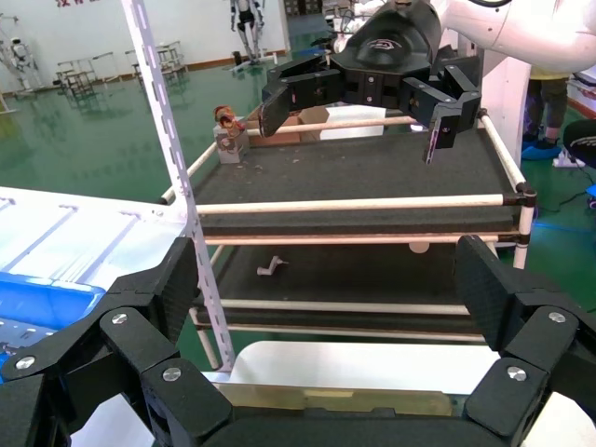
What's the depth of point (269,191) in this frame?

about 1.38 m

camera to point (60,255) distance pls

about 0.60 m

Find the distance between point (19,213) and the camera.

about 0.69 m

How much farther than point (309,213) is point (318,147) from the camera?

about 0.45 m

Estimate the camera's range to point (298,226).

about 1.20 m

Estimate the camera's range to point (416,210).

about 1.17 m

